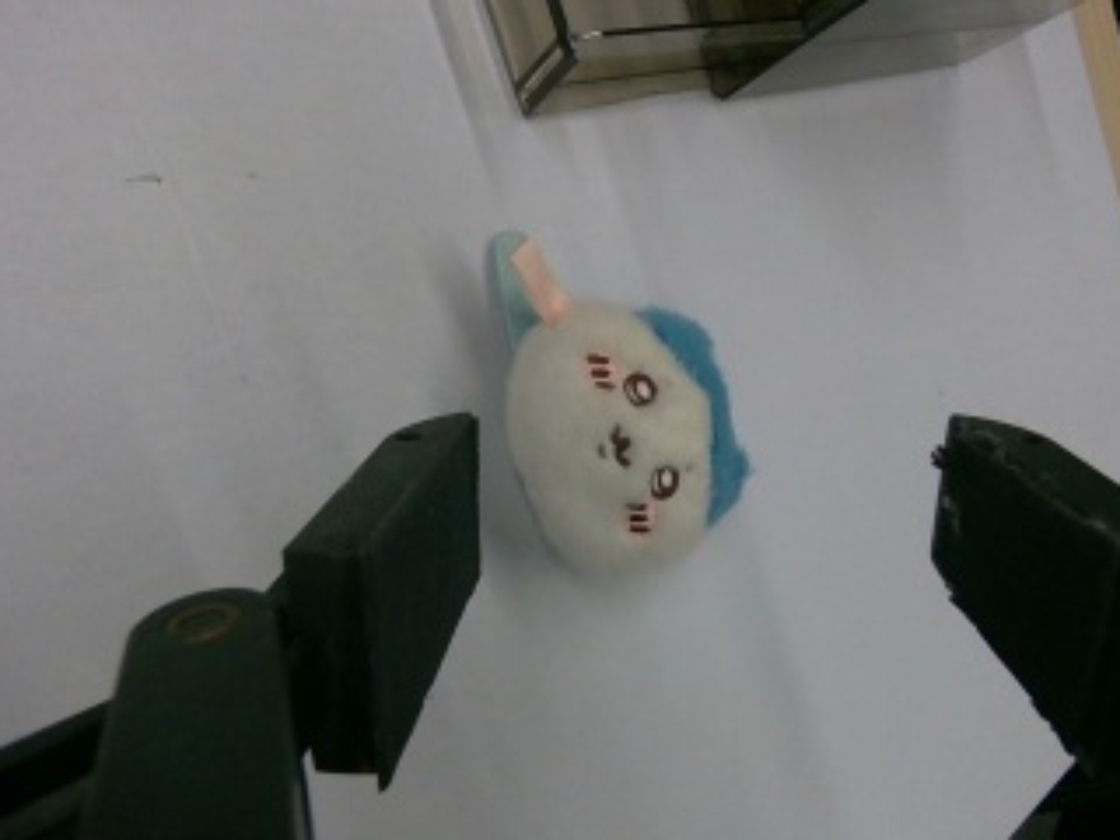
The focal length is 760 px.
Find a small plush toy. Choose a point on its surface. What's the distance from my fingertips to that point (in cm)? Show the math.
Where the fingertips would meet: at (702, 463), depth ≈ 11.2 cm
Small plush toy: at (631, 460), depth ≈ 16.1 cm
Forward = object depth − fingertip depth = 16.1 − 11.2 = 4.9 cm
Right of the fingertips ≈ -1.1 cm
Down from the fingertips ≈ 0.2 cm
Straight-line distance = √(forward² + right² + down²) = √(4.9² + (-1.1)² + 0.2²) = 5.0 cm
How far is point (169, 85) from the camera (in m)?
0.151
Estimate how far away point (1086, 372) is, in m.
0.327
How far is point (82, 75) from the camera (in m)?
0.143
